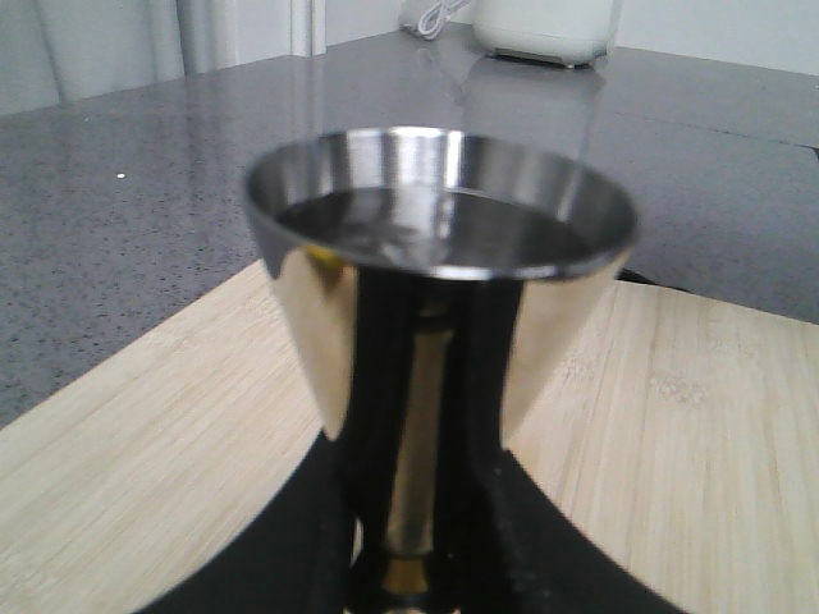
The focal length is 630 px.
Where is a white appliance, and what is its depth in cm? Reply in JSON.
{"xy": [544, 28], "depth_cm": 89.8}
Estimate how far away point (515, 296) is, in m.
0.058
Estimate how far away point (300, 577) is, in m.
0.066
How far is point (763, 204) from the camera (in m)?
0.490
